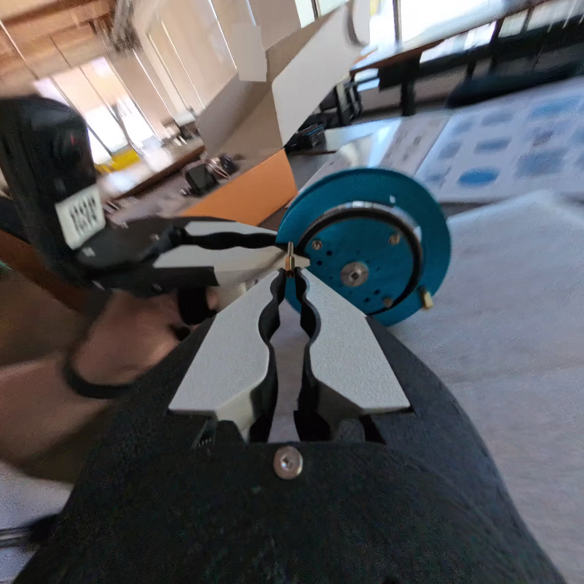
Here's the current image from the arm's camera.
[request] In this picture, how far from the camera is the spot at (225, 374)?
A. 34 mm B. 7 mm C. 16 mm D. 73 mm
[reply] D. 73 mm
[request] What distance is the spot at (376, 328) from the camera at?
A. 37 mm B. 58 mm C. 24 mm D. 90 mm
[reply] D. 90 mm
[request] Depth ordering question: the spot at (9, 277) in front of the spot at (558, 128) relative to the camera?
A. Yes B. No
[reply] B. No
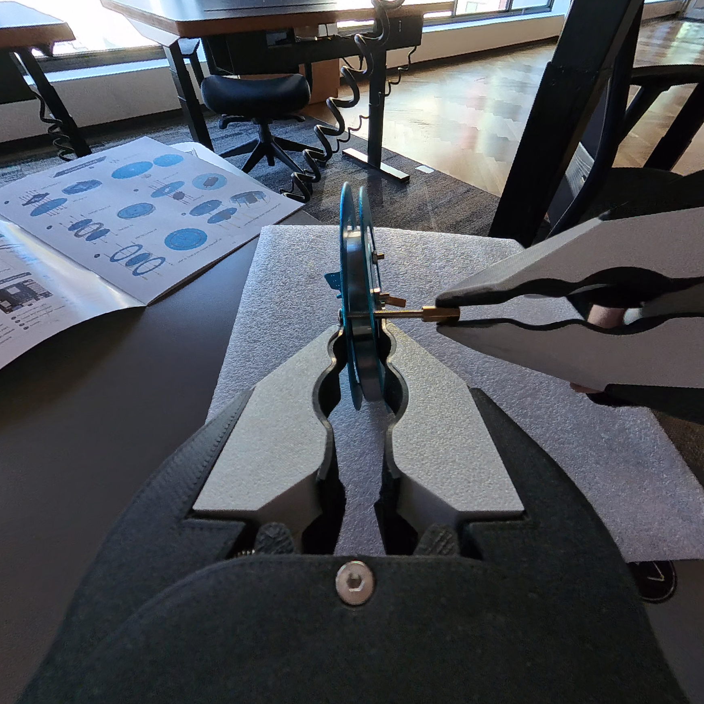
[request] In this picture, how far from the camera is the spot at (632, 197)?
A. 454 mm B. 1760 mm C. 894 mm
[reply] C. 894 mm
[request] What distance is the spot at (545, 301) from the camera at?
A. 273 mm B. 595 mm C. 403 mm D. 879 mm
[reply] A. 273 mm
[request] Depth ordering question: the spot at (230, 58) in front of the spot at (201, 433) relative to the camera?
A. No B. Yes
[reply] A. No
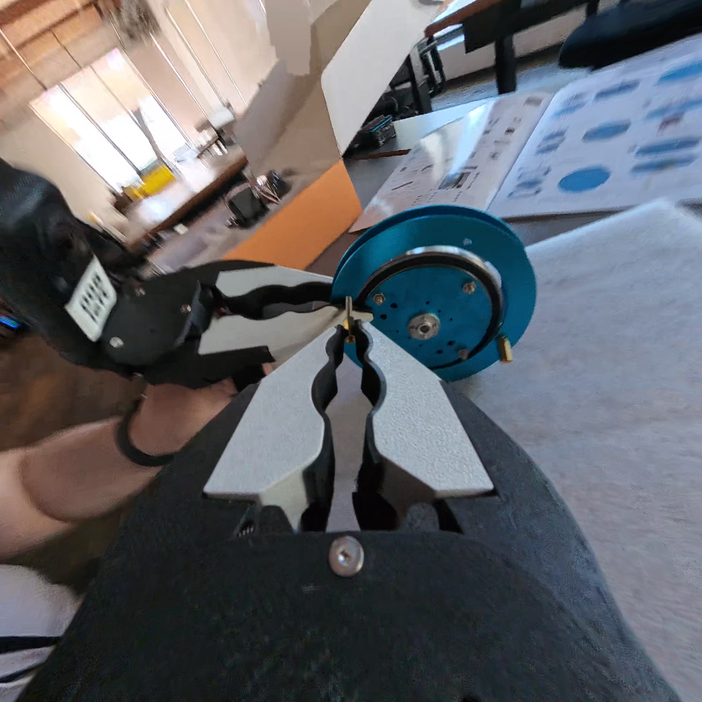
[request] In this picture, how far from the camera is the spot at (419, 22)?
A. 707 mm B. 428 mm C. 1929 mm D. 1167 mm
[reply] B. 428 mm
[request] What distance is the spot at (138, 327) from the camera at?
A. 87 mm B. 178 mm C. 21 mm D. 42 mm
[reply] B. 178 mm
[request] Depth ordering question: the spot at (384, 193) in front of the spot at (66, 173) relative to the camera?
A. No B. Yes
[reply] B. Yes
